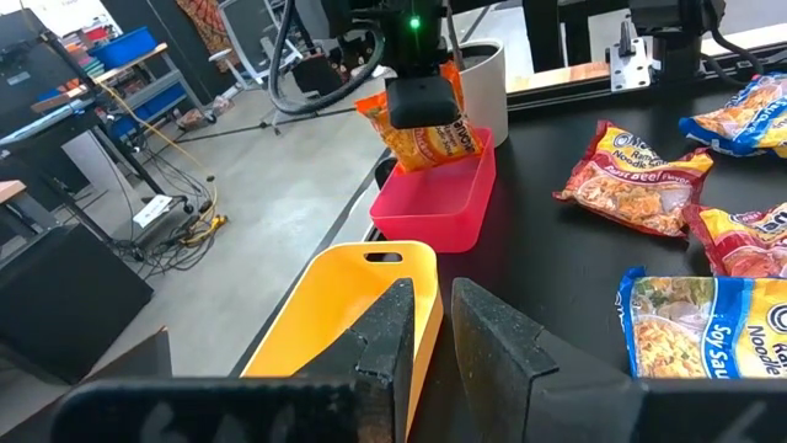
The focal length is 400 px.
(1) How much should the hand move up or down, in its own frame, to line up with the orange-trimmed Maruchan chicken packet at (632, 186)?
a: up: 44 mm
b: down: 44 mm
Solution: b: down: 44 mm
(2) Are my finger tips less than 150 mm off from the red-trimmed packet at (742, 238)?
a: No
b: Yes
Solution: a: No
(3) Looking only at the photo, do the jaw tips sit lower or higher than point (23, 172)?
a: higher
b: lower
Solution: b: lower
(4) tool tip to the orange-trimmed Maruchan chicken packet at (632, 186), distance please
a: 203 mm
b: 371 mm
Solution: b: 371 mm
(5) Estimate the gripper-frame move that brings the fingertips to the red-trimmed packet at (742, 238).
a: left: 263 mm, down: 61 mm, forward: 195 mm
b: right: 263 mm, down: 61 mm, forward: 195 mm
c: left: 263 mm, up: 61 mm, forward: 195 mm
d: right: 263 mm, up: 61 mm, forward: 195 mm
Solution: b: right: 263 mm, down: 61 mm, forward: 195 mm
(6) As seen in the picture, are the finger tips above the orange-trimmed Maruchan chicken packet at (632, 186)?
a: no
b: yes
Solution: a: no
